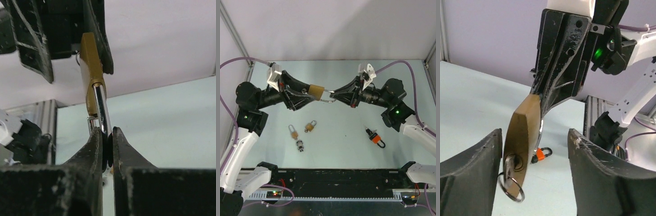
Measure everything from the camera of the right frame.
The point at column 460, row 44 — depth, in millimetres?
About 885 millimetres.
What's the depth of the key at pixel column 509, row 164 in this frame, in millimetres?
About 136 millimetres.
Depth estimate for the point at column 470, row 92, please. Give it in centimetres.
About 76.7 centimetres.
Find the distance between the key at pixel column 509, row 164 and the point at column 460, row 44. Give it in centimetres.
About 90.8 centimetres.
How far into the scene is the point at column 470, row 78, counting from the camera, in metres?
About 0.836 metres.
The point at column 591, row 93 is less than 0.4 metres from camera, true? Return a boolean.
False
